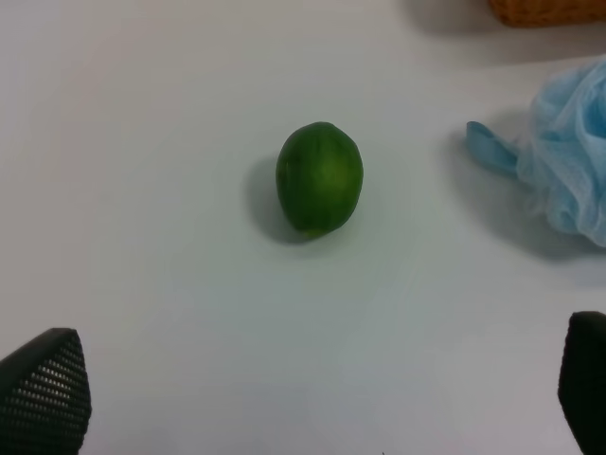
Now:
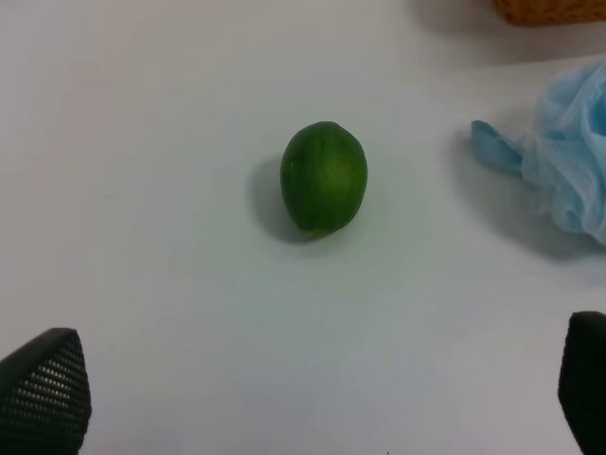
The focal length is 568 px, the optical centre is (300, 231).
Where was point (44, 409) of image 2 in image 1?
on the gripper
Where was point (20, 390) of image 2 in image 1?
on the gripper
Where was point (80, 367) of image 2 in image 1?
on the gripper
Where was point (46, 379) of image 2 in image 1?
on the gripper
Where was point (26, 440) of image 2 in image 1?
on the gripper
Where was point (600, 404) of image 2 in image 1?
on the gripper
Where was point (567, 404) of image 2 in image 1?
on the gripper
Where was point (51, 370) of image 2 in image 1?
on the gripper
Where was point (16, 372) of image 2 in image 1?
on the gripper
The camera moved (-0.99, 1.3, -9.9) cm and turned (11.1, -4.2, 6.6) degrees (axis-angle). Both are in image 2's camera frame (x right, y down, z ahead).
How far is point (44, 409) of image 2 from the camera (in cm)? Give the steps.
Same point in image 1: it moves with the camera, so can't triangulate
Estimated depth ≈ 10.1 cm
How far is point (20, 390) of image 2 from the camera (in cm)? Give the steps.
Same point in image 1: it moves with the camera, so can't triangulate
Estimated depth ≈ 9.4 cm
